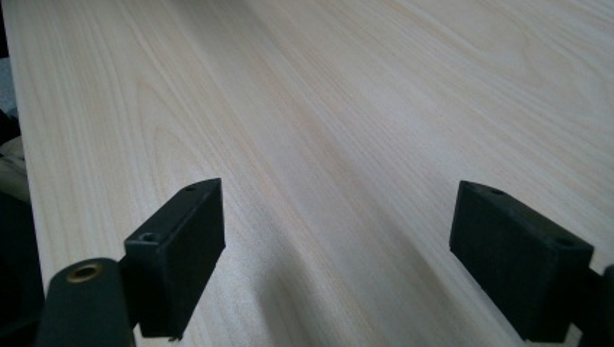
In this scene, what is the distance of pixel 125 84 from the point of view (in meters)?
0.183

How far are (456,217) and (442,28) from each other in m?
0.127

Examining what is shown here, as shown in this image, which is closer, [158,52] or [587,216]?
[587,216]

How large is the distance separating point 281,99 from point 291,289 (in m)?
0.094

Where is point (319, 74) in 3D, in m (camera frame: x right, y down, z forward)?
(0.007, -0.053, 0.167)

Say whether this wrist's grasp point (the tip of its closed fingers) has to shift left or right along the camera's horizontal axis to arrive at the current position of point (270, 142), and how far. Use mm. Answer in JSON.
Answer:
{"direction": "left", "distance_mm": 26}

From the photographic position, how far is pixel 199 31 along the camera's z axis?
199 mm

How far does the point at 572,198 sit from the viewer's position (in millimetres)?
119

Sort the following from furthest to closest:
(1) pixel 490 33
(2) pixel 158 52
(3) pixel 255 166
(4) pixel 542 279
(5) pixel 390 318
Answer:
(2) pixel 158 52
(1) pixel 490 33
(3) pixel 255 166
(5) pixel 390 318
(4) pixel 542 279

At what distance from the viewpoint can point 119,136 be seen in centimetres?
16.4

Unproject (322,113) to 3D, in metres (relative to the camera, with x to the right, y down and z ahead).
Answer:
(0.008, -0.029, 0.154)

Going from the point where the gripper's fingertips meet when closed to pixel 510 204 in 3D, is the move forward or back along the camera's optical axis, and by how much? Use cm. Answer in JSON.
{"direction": "back", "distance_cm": 3.7}

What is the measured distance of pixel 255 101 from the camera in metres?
0.163

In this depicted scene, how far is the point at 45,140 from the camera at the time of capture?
0.169 meters

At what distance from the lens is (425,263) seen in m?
0.115

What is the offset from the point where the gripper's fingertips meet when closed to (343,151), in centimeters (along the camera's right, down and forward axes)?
(0.8, -1.7, 3.0)

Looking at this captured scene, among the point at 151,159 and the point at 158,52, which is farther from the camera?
the point at 158,52

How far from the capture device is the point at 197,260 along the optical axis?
77mm

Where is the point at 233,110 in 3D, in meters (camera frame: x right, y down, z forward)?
(-0.038, -0.032, 0.162)

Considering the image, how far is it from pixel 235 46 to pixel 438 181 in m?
0.137

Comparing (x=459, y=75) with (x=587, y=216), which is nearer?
(x=587, y=216)

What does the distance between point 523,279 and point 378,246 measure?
56 millimetres

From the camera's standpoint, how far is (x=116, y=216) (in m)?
0.141

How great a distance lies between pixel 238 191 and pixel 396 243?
70 mm

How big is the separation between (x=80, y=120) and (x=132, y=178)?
0.191 ft

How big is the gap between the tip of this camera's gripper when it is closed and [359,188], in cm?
2.4

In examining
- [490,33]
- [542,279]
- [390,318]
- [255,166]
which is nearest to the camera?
[542,279]
